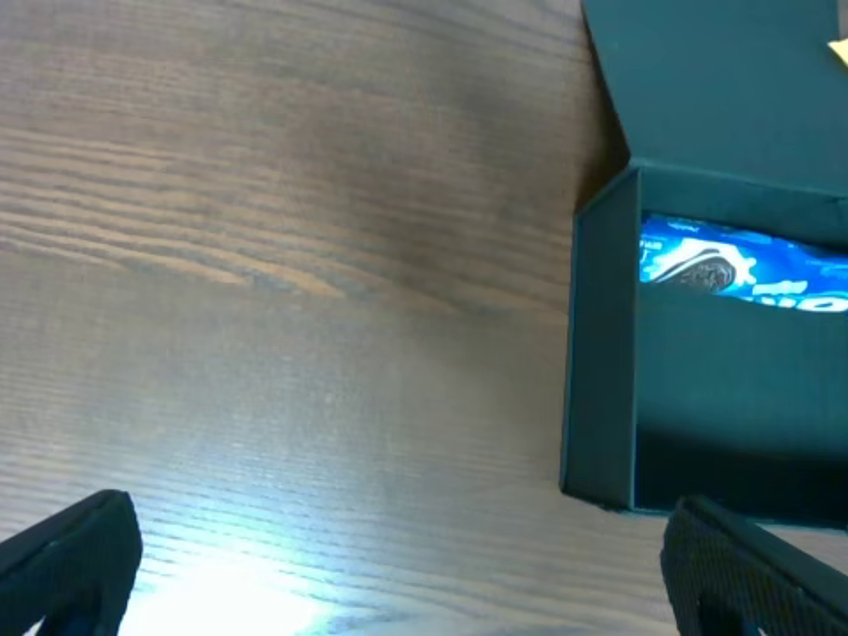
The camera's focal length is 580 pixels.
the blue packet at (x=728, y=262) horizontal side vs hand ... right
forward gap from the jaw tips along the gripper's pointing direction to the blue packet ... 24.5 cm
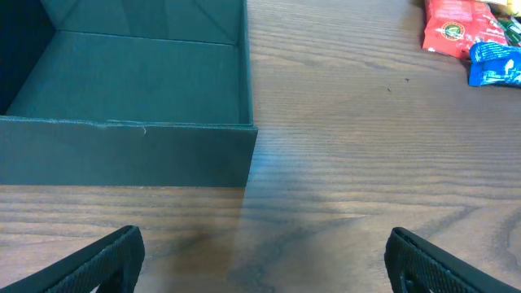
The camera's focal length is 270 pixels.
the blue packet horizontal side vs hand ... right
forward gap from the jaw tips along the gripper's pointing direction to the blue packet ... 26.7 cm
